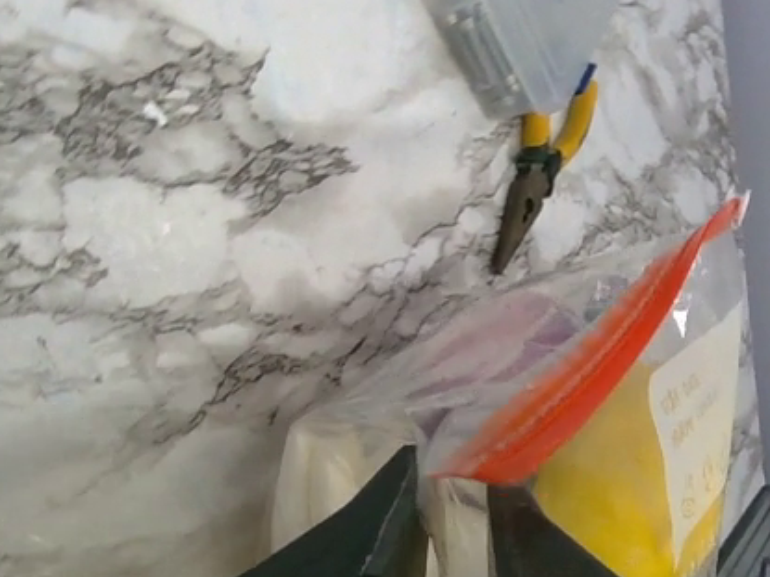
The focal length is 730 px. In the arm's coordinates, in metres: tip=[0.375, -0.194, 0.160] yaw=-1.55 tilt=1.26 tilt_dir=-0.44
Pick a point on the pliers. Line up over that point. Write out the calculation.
Pliers: pixel (542, 156)
Going straight down, the gripper lands at: (119, 479)
Error right in the picture ≈ 0.215 m
Error up in the picture ≈ 0.183 m
Picture right, in the arm's axes = (cos(yaw), sin(yaw)) = (cos(-1.55), sin(-1.55)) = (0.021, -1.000)
Picture up, in the arm's axes = (-sin(yaw), cos(yaw)) = (1.000, 0.021)
Move = error right * picture right + error up * picture up = 0.215 * (0.021, -1.000) + 0.183 * (1.000, 0.021) = (0.188, -0.211) m
Target = tip + move = (0.375, -0.194) + (0.188, -0.211) = (0.563, -0.405) m
Length of the move = sqrt(0.188^2 + (-0.211)^2) = 0.283 m
Lined up to begin with (within 0.02 m)? 0.283 >= 0.02, so no
